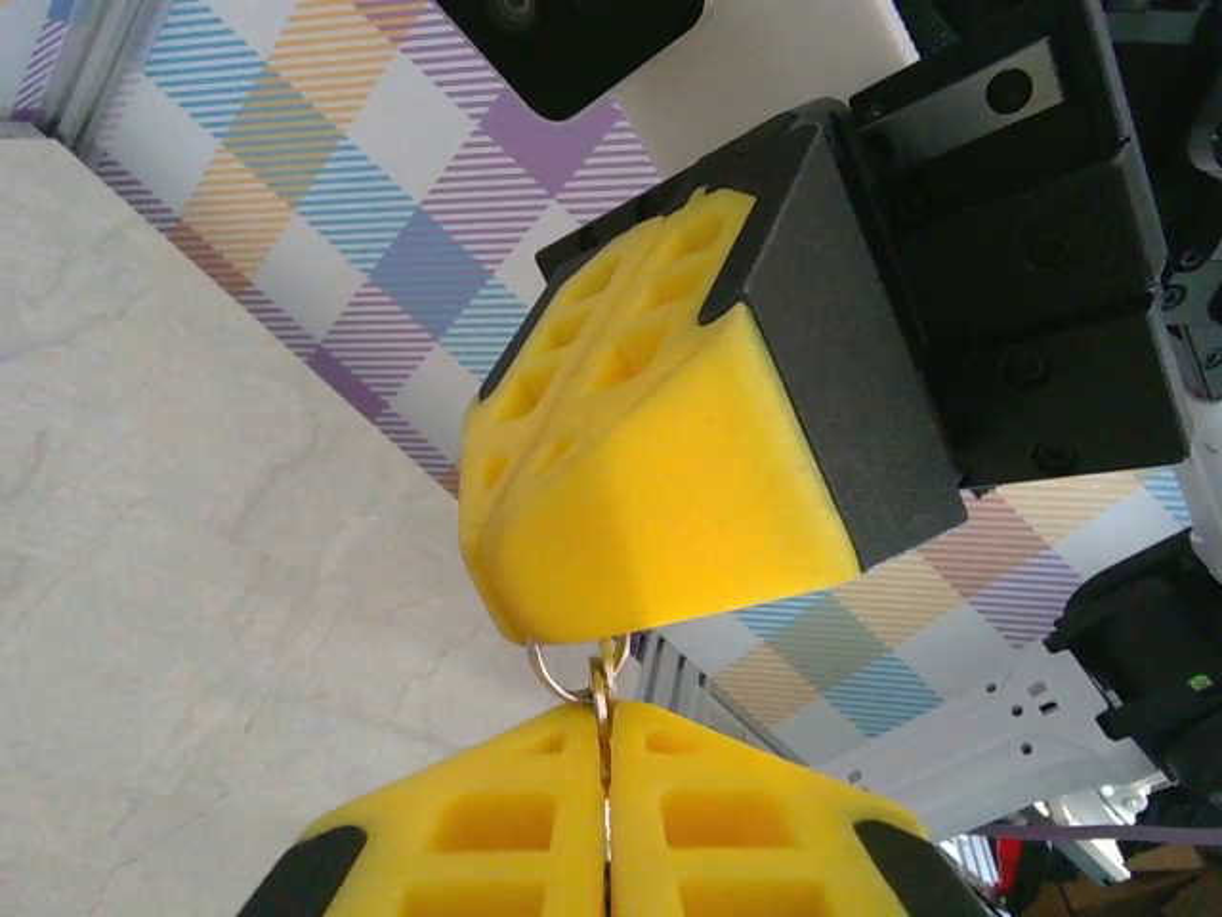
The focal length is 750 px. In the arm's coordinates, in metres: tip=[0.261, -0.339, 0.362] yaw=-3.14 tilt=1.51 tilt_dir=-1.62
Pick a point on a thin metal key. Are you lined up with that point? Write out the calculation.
Thin metal key: pixel (608, 684)
Spot straight below the gripper: (606, 744)
Gap right in the image ≈ -0.007 m
Gap up in the image ≈ -0.001 m
Image right, in the arm's axes = (cos(yaw), sin(yaw)) = (cos(-3.14), sin(-3.14)) = (-1.000, -0.002)
Image up, in the arm's axes = (-sin(yaw), cos(yaw)) = (0.002, -1.000)
Move = gap right × image right + gap up × image up = -0.007 × (-1.000, -0.002) + (-0.001) × (0.002, -1.000) = (0.007, 0.001) m
New position = tip + move = (0.261, -0.339) + (0.007, 0.001) = (0.268, -0.338) m
Distance to move = √(0.007² + 0.001²) = 0.007 m
Lined up (within 0.02 m)? 0.007 < 0.02, so yes
